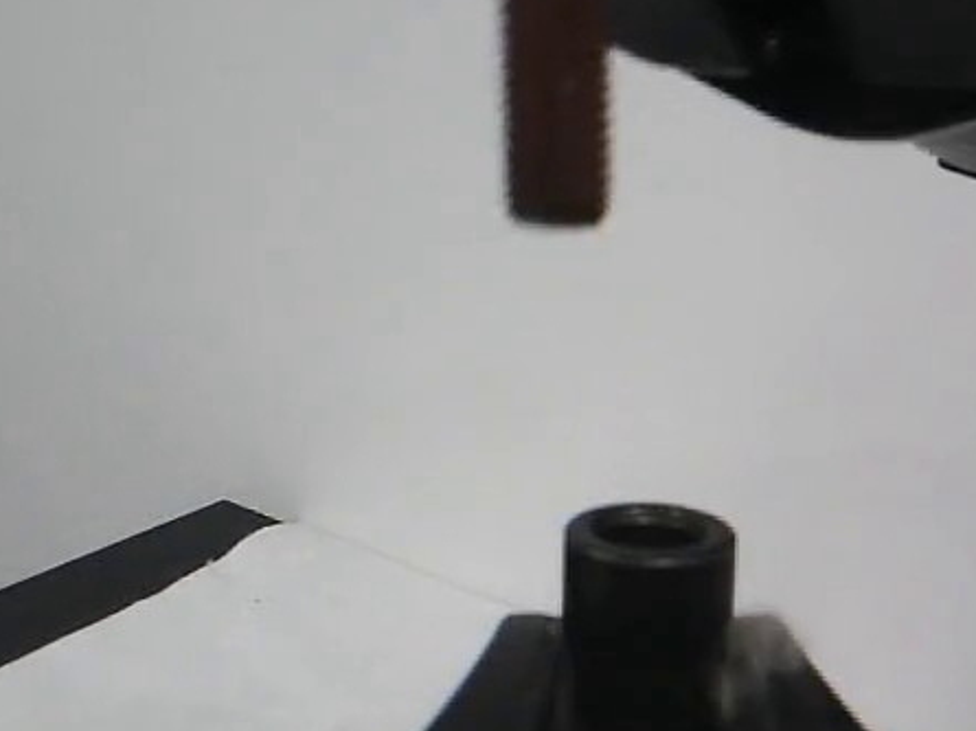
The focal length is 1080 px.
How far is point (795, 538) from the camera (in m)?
0.693
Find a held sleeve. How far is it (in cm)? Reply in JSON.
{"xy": [650, 716], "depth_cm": 10.1}
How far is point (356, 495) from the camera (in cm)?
79.6
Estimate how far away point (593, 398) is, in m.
0.702
